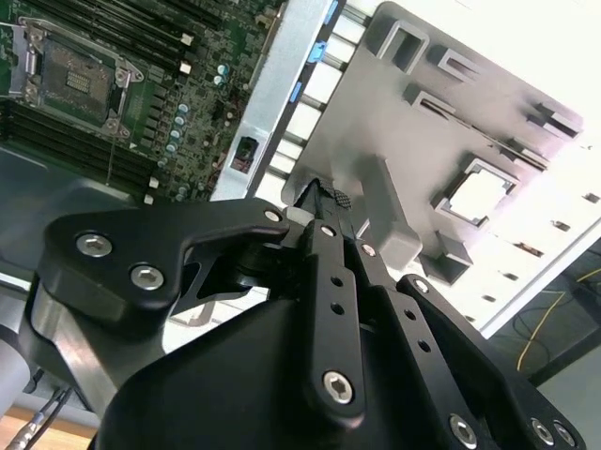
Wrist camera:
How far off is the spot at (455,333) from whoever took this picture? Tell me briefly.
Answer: 0.104 metres.
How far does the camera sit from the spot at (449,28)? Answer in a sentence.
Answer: It's about 0.302 metres away.
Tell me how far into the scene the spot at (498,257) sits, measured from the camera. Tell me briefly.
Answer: 0.429 metres from the camera.
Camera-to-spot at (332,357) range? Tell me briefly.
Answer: Roughly 0.071 metres from the viewpoint.
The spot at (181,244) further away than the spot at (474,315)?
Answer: Nope
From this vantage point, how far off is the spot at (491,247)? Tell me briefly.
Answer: 0.421 metres.
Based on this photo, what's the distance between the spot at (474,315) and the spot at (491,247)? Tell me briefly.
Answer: About 0.108 metres apart.
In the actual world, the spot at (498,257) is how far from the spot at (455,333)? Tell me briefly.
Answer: About 0.375 metres apart.
